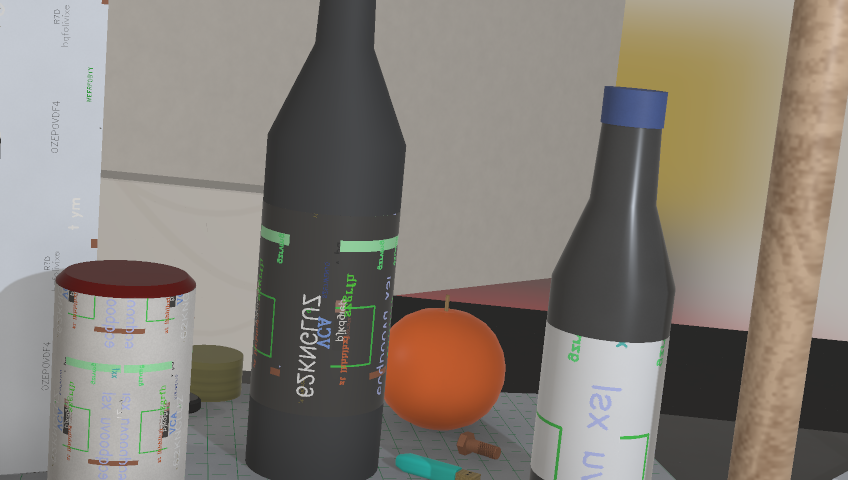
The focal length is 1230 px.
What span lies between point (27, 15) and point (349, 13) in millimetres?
162

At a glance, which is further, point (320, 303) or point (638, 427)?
point (320, 303)

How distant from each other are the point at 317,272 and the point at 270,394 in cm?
7.5

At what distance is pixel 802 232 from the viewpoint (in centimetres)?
51.1

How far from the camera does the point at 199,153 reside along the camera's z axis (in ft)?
14.49

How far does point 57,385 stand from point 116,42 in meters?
3.71

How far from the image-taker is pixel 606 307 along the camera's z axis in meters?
0.57

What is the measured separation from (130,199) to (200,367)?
87.61 inches

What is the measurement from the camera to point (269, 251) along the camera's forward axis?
660 mm

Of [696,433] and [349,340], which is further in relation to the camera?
[696,433]

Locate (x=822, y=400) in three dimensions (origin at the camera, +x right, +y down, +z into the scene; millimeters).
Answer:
(1364, 549, 4200)

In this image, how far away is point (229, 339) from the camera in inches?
117.34

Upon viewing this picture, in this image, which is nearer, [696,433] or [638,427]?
[638,427]

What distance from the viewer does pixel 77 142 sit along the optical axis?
0.63m

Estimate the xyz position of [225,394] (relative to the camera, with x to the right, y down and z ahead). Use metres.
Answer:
(-0.129, 0.100, 0.798)

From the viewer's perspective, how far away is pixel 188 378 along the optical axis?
597 millimetres

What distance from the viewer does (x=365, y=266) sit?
2.143 feet
